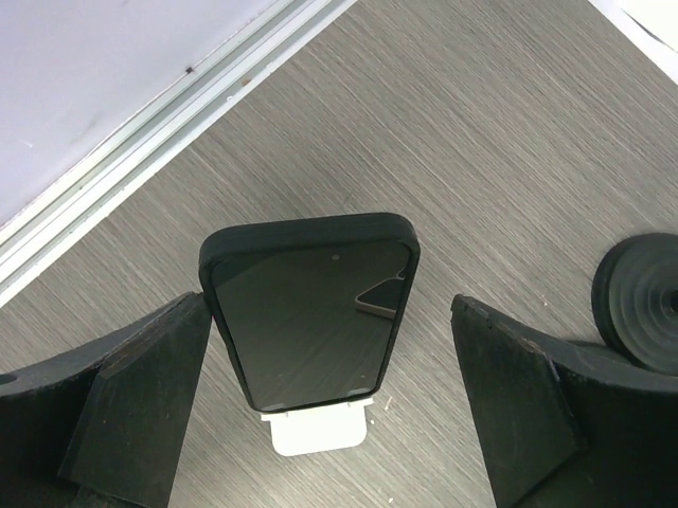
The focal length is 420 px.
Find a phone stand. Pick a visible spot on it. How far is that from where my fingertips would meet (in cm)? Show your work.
Where the fingertips would meet: at (330, 307), depth ≈ 14.9 cm
Phone stand: at (337, 425), depth ≈ 28.8 cm
Ahead = object depth − fingertip depth = 28.8 − 14.9 = 13.9 cm
Right of the fingertips ≈ 0.2 cm
Down from the fingertips ≈ 10.0 cm
Distance = √(ahead² + right² + down²) = √(13.9² + 0.2² + 10.0²) = 17.1 cm
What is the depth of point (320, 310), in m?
0.159
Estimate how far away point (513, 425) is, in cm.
10.0
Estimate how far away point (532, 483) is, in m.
0.091
